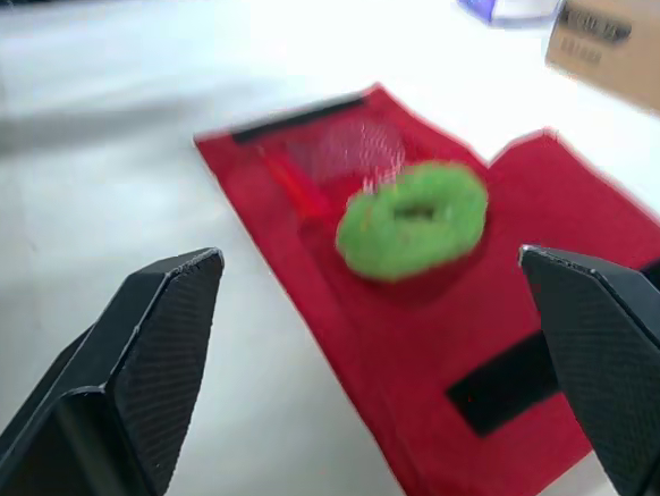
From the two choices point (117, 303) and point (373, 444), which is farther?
point (373, 444)

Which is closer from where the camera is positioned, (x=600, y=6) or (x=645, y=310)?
(x=645, y=310)

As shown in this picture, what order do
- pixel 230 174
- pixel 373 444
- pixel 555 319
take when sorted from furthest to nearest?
pixel 230 174, pixel 373 444, pixel 555 319

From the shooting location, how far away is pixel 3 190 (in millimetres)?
312

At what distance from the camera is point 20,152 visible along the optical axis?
1.121ft

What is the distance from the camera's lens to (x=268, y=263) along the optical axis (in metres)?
0.27

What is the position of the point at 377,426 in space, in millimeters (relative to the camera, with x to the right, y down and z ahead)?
(21, 80, 200)

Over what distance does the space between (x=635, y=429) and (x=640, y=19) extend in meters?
0.44

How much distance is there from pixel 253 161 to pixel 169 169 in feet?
0.21

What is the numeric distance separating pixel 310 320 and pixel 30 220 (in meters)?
0.21

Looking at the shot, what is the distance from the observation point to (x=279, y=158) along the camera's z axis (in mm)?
330

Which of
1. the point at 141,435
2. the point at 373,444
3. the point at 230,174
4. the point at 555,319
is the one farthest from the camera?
the point at 230,174

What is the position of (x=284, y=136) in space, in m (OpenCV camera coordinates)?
(-0.037, -0.089, 0.350)

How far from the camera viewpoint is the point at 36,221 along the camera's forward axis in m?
0.29

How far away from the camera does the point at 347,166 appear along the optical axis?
31.7 cm

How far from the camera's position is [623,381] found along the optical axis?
2.65 inches

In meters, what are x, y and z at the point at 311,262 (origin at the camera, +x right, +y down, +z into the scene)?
(-0.011, 0.008, 0.259)

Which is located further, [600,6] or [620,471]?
[600,6]

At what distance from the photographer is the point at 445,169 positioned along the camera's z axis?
228mm

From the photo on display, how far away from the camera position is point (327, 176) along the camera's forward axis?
0.31 m

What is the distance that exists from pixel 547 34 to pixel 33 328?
1.878 ft
